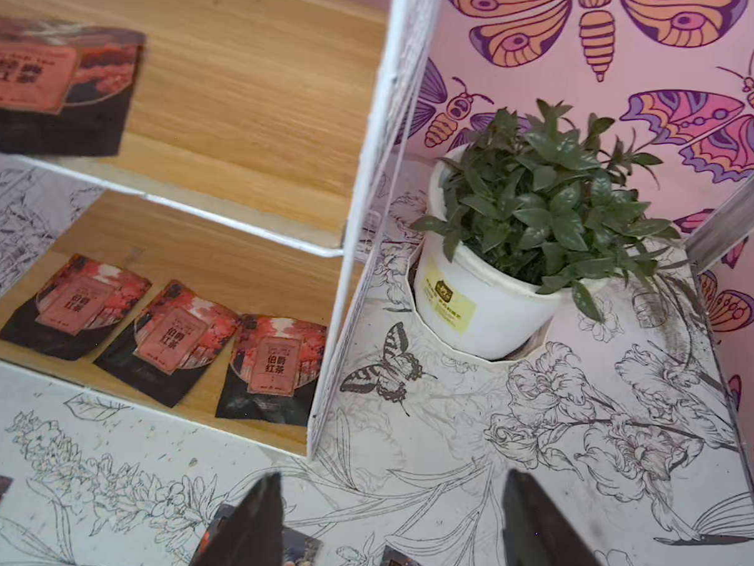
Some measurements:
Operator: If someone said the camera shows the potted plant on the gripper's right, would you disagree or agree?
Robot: Agree.
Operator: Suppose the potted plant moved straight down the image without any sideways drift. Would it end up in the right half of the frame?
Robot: Yes.
